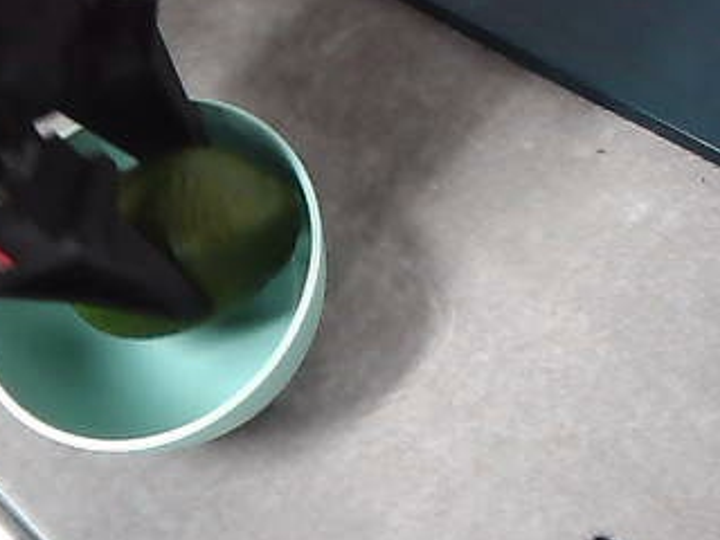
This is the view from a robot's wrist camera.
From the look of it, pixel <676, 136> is 35 cm from the camera.
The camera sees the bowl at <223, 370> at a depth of 35 cm.
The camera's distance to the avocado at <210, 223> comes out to 29 cm.
